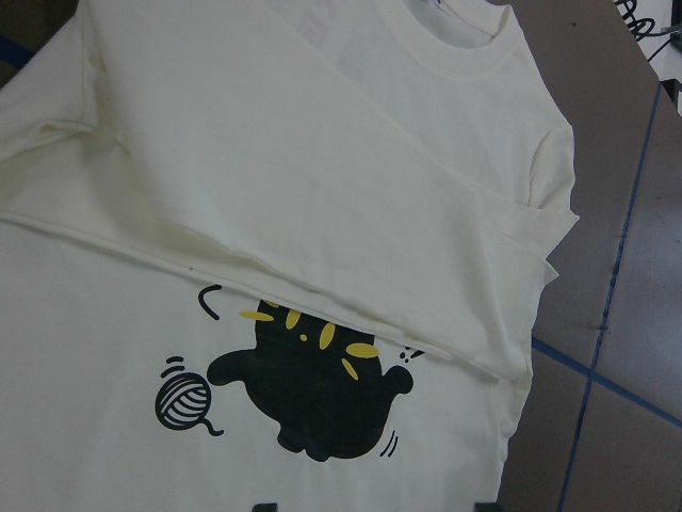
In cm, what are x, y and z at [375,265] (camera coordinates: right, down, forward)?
(2.4, 0.4, 35.3)

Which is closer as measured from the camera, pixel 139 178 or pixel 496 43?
pixel 139 178

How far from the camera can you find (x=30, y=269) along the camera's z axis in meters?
0.225

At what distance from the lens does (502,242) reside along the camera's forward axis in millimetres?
439

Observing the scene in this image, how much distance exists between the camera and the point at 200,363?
0.915 ft

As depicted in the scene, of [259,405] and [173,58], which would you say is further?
[259,405]

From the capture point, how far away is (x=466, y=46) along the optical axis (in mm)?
409

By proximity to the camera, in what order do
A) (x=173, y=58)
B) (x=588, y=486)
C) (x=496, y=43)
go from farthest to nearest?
(x=588, y=486), (x=496, y=43), (x=173, y=58)

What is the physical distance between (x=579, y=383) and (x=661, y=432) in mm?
275

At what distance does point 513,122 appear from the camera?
45.2cm

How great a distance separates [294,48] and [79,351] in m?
0.211

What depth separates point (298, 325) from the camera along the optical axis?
12.55 inches

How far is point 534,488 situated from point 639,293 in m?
0.301

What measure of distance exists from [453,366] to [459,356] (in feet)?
0.036

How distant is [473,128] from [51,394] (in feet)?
1.160

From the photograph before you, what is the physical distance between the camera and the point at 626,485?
0.646m

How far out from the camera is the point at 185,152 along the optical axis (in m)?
0.266

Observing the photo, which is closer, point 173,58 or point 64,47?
point 64,47

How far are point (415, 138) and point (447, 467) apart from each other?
270mm

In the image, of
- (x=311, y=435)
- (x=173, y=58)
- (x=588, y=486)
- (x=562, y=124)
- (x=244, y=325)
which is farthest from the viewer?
(x=588, y=486)

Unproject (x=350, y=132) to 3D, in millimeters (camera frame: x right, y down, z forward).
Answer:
(6, -85, 335)

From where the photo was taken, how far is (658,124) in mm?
655

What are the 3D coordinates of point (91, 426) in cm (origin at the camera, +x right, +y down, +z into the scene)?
(-12.4, 8.3, 24.4)
